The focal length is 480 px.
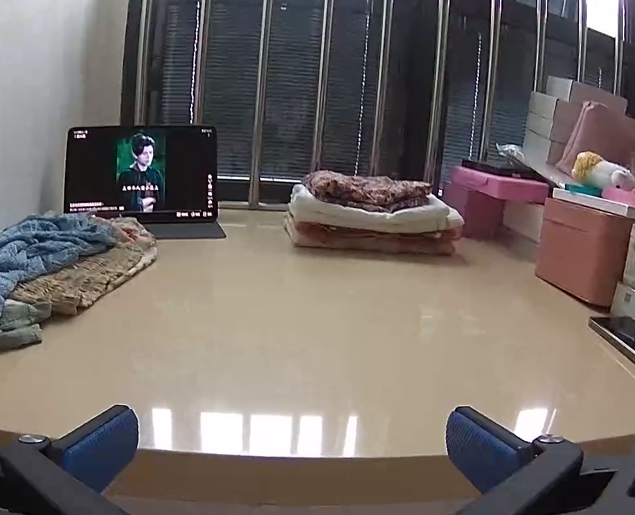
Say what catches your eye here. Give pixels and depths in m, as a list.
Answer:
- worktop [344, 332]: 0.446 m
- tablet [141, 173]: 0.822 m

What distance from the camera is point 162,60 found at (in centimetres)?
97.7

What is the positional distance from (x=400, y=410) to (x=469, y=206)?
0.681 meters

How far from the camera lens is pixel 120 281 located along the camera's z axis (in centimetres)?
51.4

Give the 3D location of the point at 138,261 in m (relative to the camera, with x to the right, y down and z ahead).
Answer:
(-0.226, 0.002, 0.578)

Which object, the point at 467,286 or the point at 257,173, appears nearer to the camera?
the point at 467,286

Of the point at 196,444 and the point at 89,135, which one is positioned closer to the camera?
the point at 196,444

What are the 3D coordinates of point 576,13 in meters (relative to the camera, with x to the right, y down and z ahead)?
(0.679, -0.648, 1.002)

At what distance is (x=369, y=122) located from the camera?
1033mm

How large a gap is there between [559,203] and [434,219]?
0.200m

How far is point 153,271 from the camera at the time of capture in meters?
0.567

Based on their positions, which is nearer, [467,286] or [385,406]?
[385,406]

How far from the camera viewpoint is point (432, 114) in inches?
40.17

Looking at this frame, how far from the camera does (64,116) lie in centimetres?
82.1

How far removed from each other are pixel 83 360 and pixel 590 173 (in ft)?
2.399

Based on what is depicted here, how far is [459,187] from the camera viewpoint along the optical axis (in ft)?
3.157

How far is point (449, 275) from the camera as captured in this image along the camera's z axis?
666 mm

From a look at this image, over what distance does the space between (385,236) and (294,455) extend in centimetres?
51.6
